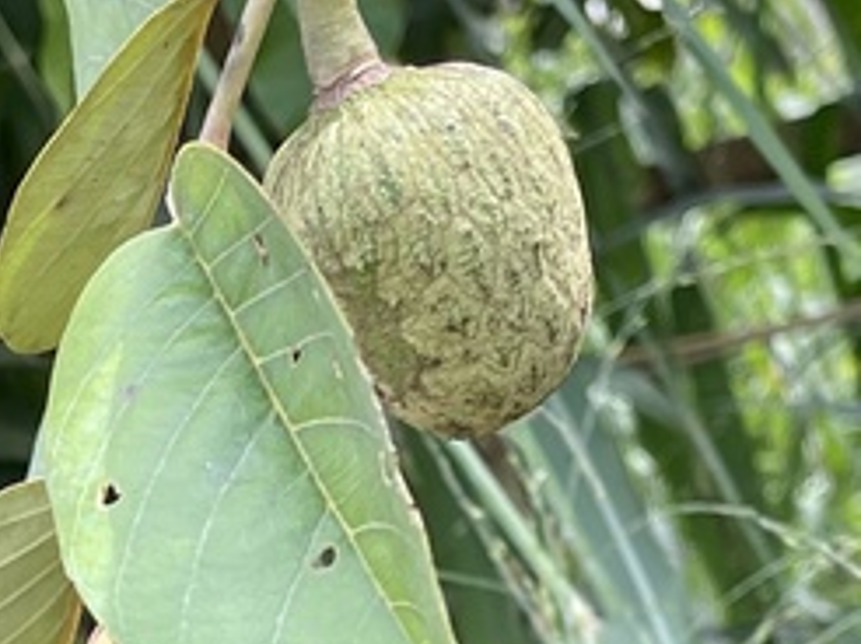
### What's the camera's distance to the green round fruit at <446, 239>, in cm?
~57.4cm.

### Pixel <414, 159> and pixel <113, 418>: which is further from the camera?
Pixel <414, 159>.

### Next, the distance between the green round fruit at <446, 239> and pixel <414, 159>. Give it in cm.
~1.3cm.

